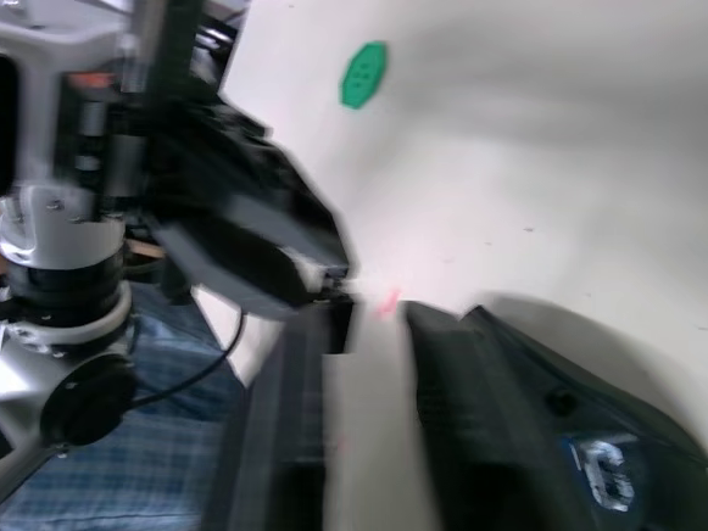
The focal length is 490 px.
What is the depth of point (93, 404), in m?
0.291
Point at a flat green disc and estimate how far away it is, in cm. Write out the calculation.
Pixel: (363, 73)
Opposite edges: (348, 106), (379, 41)
Size in the image = sqrt((379 - 348)**2 + (106 - 41)**2) = 72 px
Actual size ~ 4.7 cm
Depth = focal length * actual size / size in the image = 490 * 4.7 / 72 = 32.0 cm
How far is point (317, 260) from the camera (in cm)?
11.1
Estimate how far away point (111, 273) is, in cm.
26.9
